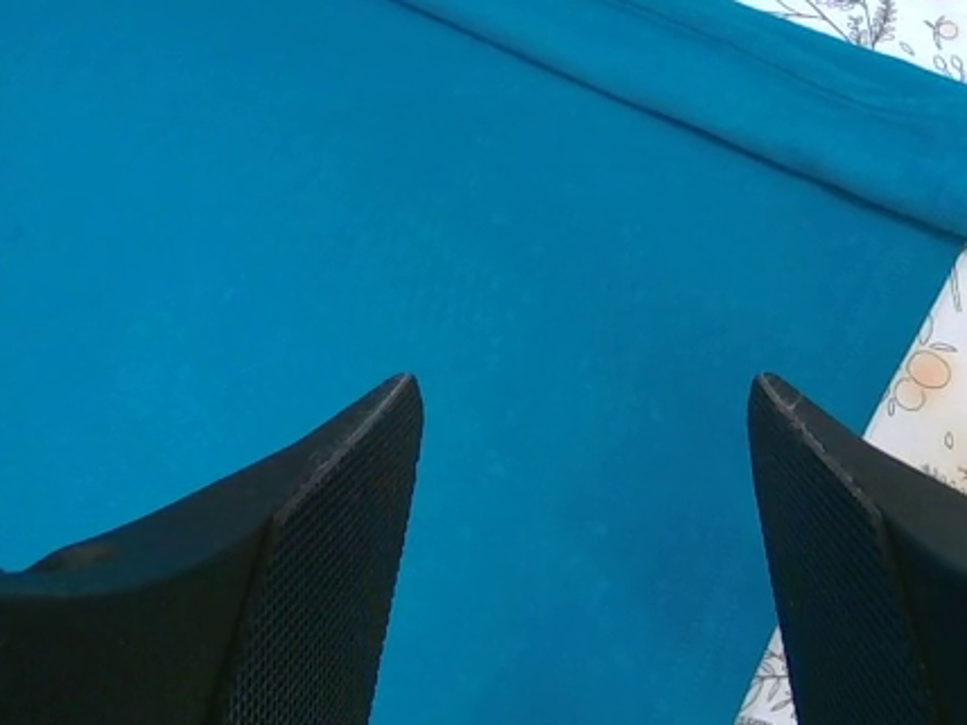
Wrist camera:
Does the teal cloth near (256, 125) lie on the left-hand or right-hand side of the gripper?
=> left
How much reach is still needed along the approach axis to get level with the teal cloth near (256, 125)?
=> 169 mm
